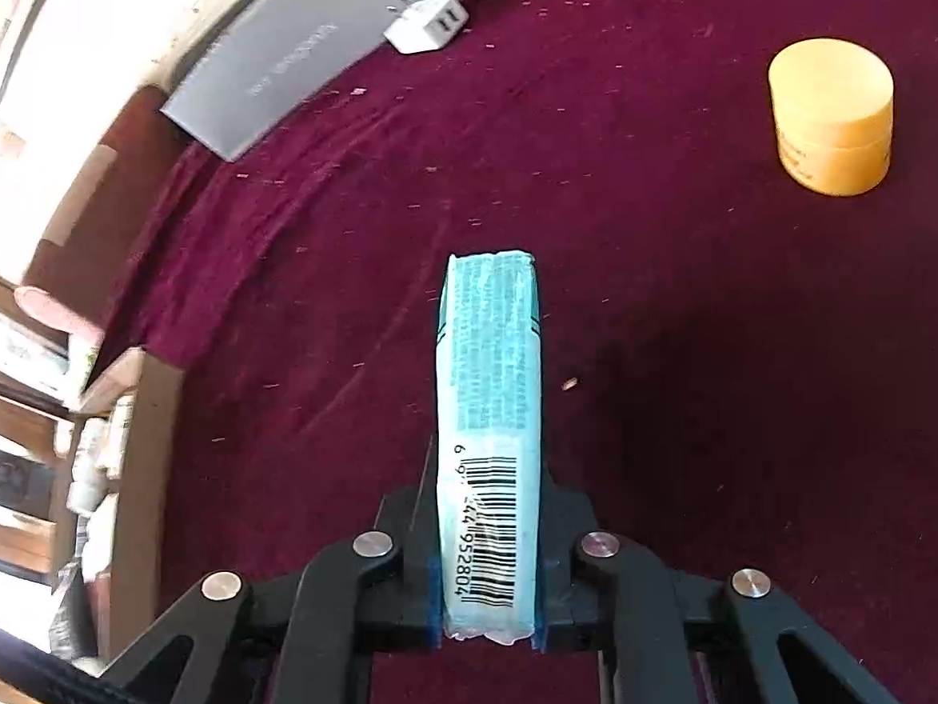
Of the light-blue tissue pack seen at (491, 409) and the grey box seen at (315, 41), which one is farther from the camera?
The grey box.
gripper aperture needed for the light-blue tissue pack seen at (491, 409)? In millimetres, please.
18 millimetres.
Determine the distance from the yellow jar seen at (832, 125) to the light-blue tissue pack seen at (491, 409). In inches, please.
4 inches.
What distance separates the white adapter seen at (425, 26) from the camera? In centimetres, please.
28 centimetres.
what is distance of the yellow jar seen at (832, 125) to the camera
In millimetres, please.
97 millimetres.
